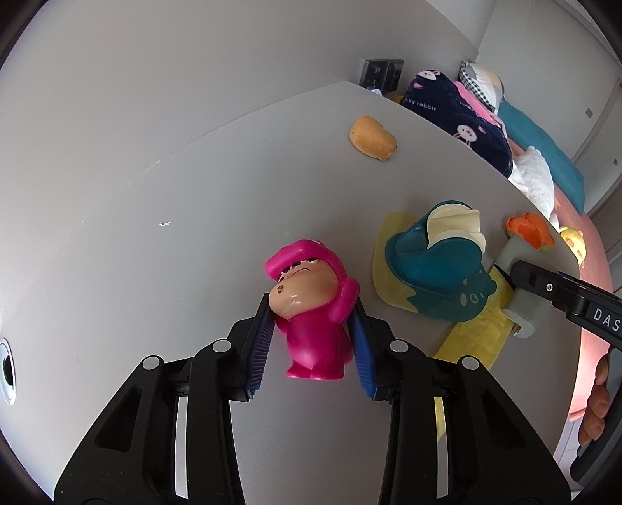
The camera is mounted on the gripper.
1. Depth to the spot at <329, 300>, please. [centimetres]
9.6 centimetres.
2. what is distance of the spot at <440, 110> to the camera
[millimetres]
392 millimetres.
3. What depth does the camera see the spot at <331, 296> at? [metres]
0.096 metres.
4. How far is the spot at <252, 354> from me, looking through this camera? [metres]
0.074 metres.
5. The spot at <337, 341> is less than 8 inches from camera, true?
Yep.
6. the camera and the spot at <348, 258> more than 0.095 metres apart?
Yep.
